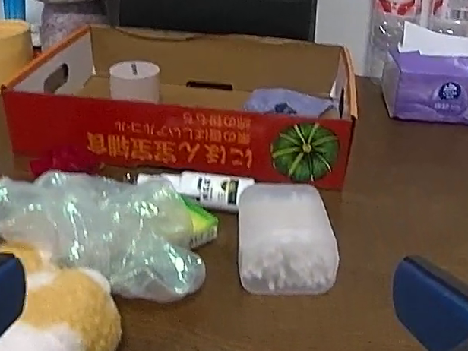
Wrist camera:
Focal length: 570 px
### Is the frosted plastic case at (288, 244) farther from the camera than the purple tissue pack? Answer farther if so, closer if not. Format: JSON
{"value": "closer"}

### The frosted plastic case at (288, 244) is fixed in place; which horizontal direction should the purple tissue pack be shifted to reach it? Format: JSON
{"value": "left"}

### which way does the frosted plastic case at (288, 244) move in the image to get to the purple tissue pack, up or down? Format: JSON
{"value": "up"}

### Does the frosted plastic case at (288, 244) come in wider than 32 mm? Format: JSON
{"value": true}

